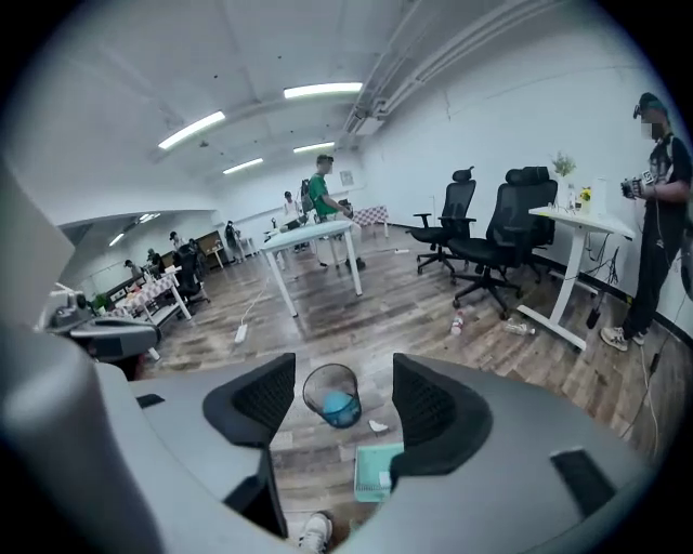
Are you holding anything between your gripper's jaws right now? No, your jaws are open and not gripping anything.
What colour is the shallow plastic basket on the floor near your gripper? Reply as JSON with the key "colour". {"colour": "turquoise"}
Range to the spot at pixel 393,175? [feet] About 12.5 feet.
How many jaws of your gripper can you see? You can see two gripper jaws.
